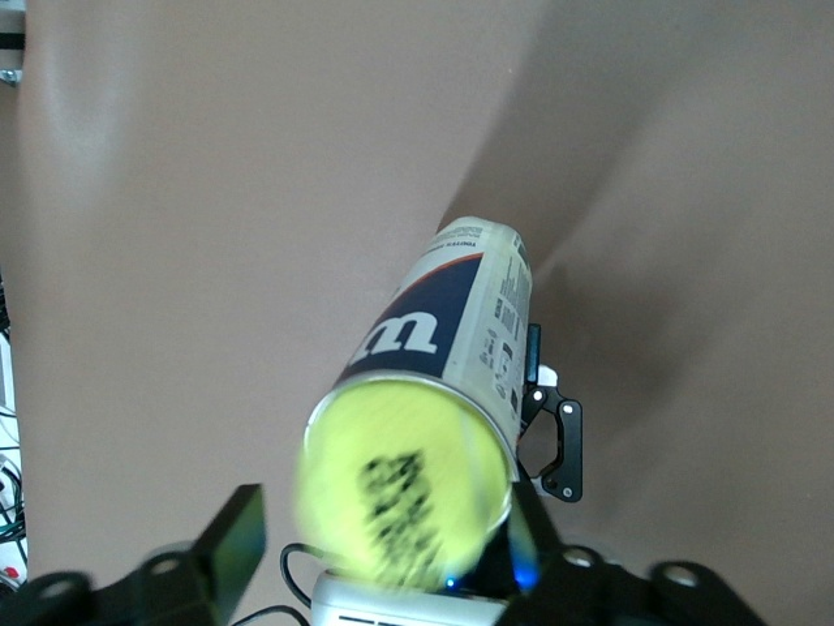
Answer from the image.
- The tennis ball at x=404, y=476, left or right of the fingertips, and how much (mm)? Leave out the unit. Positive means right.
= +6
- How far to the side of the end effector does the blue label at x=412, y=335 lie (mm)? Leave out the unit. Use signs: + is right.
= +8
- depth from camera for the blue label at x=412, y=335
Measure in mm. Leave out the unit.
= 158
- In the image seen by the wrist camera, must the arm shift upward or downward to aim at the tennis ball at x=404, y=476?
= up
- From where this photo was taken, how far away is the tennis ball at x=404, y=476 (mm)? Leave out the unit.
= 132
